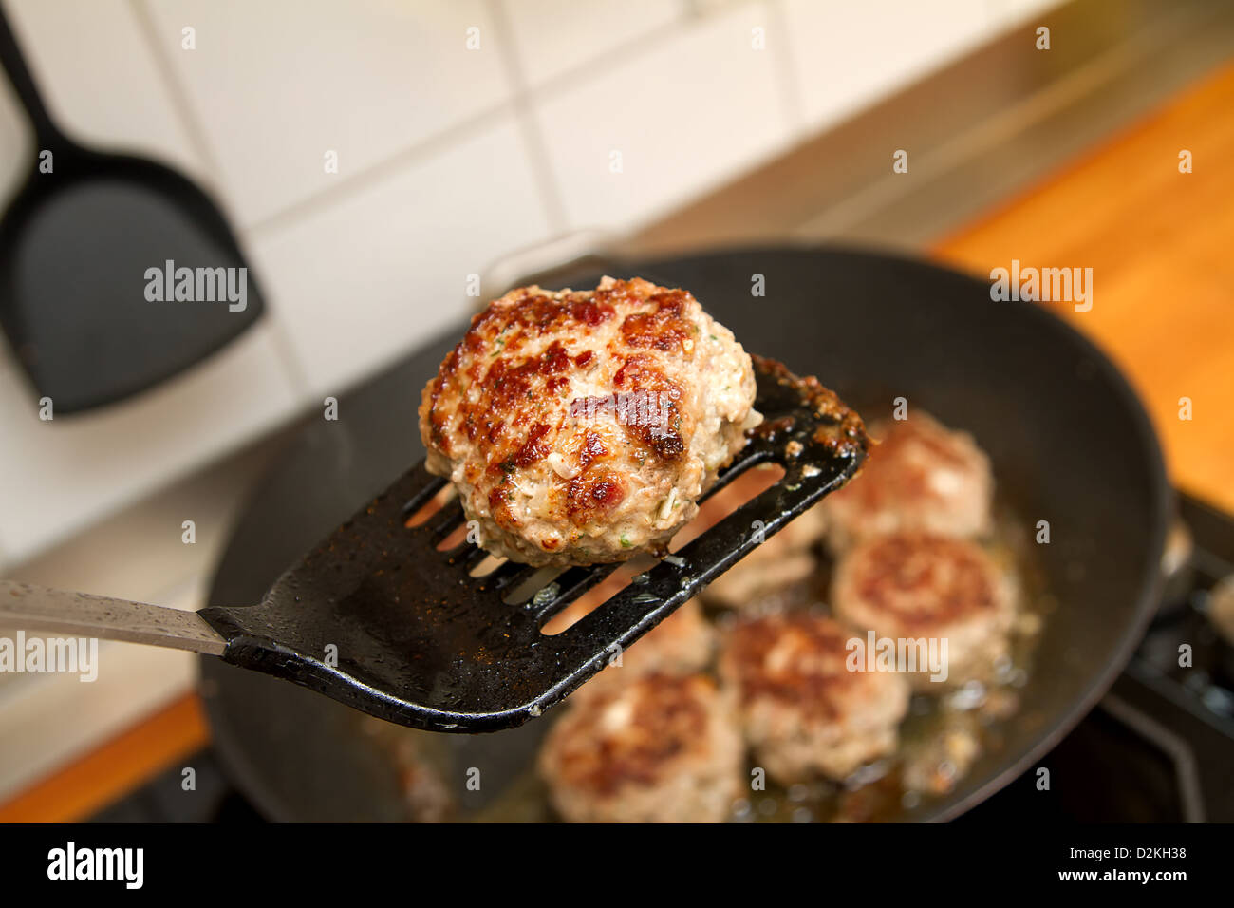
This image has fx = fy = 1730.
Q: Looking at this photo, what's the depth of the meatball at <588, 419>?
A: approx. 32.1 centimeters
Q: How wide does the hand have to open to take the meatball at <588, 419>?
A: approx. 6.3 centimeters
